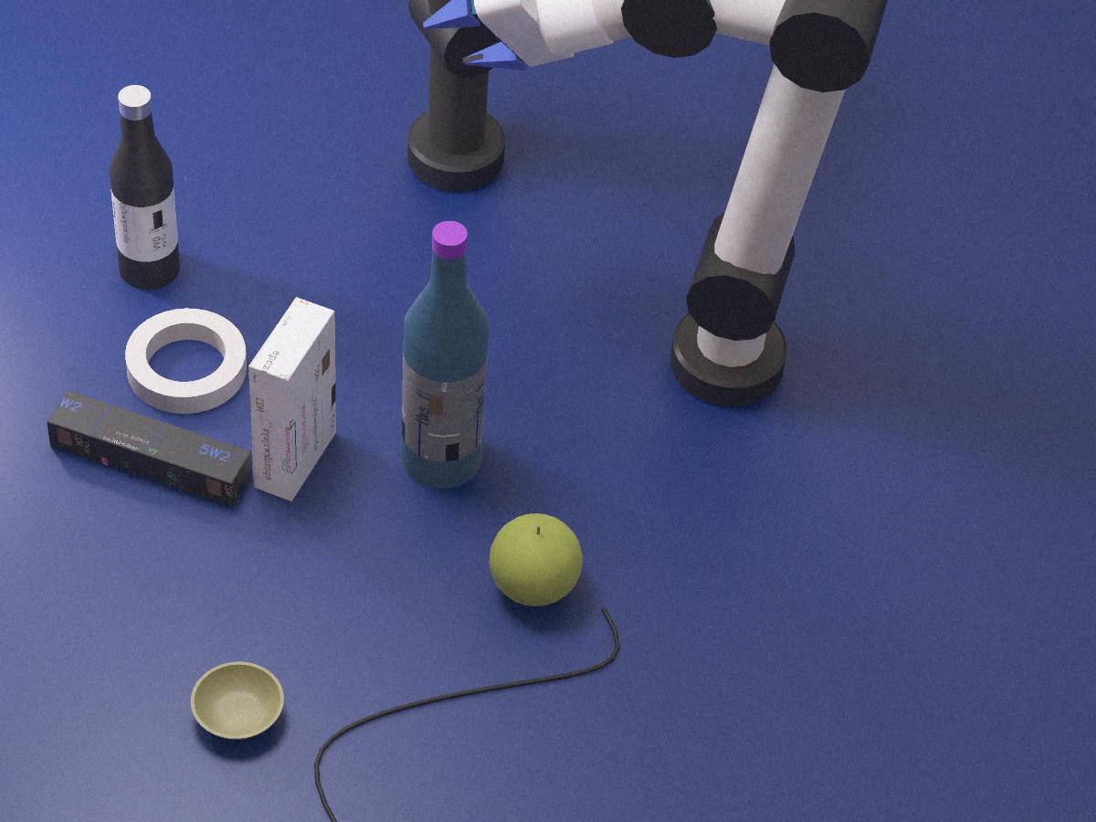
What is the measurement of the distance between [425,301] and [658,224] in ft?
1.522

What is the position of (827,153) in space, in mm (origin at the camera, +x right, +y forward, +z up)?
(296, 2761, 273)

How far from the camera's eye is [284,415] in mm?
2323

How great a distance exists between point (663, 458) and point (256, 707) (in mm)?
473

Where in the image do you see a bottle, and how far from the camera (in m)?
[142, 197], 2.482 m

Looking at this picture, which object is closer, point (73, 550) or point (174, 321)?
point (73, 550)

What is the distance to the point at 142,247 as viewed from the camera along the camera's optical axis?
2532 millimetres

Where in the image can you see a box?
(293, 398)

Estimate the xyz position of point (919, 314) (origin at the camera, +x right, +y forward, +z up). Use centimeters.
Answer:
(37.3, 261.5, 9.7)

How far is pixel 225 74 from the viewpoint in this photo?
2.790 m

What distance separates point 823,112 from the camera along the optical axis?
2.250 m

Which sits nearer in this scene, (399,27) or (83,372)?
(83,372)

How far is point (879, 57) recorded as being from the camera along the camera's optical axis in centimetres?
286.7

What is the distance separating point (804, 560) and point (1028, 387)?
1.068ft

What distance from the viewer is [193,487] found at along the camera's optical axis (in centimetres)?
240.4

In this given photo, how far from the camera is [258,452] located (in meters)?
2.379

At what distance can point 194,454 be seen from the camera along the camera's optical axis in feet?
7.867

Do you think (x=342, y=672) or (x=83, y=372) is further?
(x=83, y=372)

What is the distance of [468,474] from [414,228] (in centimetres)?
33.6
